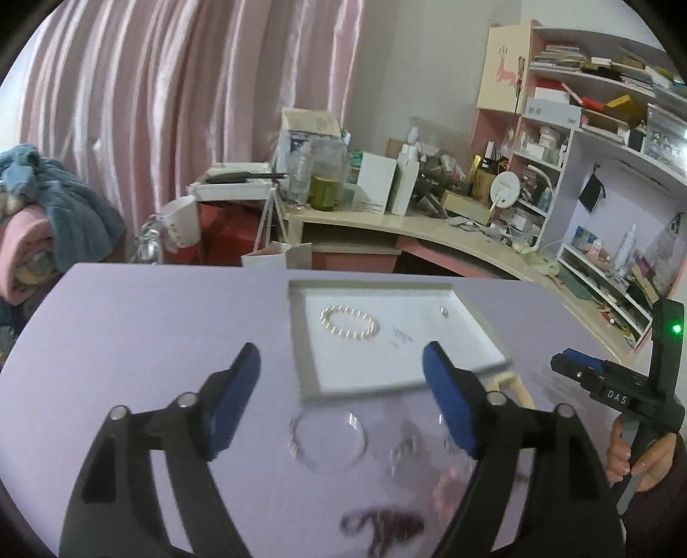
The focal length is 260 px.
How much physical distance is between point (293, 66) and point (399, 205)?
683mm

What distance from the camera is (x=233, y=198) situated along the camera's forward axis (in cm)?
59.7

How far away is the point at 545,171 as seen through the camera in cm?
77.2

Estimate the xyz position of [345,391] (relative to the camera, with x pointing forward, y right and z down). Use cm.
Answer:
(24.1, 0.3, 10.7)

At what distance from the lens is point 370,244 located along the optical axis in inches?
33.62

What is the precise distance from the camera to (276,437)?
0.686 ft

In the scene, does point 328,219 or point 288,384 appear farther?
point 328,219

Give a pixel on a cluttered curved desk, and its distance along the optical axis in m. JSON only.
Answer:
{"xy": [386, 222], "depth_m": 0.798}

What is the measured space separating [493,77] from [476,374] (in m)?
1.379

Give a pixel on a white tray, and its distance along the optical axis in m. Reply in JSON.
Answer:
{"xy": [308, 369], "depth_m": 0.283}

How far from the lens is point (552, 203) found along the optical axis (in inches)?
29.54

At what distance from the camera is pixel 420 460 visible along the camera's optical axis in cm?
20.7

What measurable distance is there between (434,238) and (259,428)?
73.6cm

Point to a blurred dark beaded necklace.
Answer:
(381,525)

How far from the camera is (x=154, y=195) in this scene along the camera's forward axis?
80.1 cm

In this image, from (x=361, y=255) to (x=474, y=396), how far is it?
771 millimetres

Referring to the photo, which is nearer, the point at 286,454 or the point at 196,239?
the point at 286,454

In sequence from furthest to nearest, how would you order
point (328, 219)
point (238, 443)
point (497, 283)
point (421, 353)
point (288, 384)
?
point (328, 219) > point (497, 283) > point (421, 353) > point (288, 384) > point (238, 443)

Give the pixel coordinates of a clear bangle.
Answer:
[328,438]

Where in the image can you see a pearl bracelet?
(350, 325)

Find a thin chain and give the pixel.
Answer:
[402, 337]

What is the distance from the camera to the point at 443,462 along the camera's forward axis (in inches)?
8.01

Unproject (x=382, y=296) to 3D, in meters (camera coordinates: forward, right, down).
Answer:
(0.426, 0.065, 0.026)
